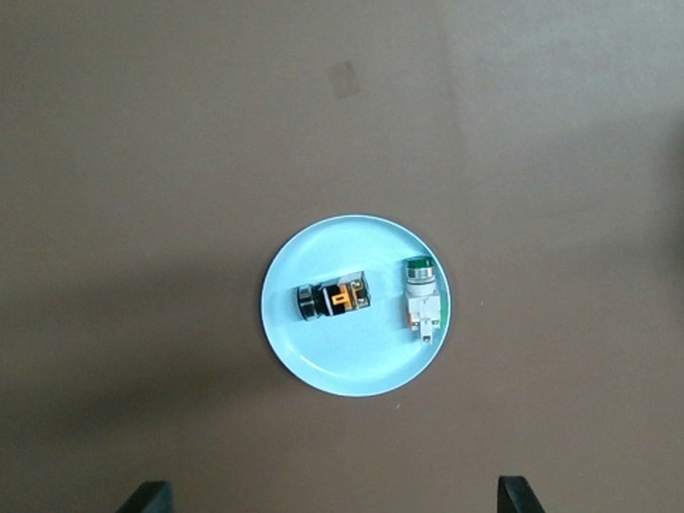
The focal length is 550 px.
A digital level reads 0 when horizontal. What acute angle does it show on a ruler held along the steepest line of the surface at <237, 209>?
0°
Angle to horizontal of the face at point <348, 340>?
2°
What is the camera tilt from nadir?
11°
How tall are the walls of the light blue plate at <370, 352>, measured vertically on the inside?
1.3 cm
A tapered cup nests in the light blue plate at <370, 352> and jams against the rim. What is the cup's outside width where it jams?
17.1 cm
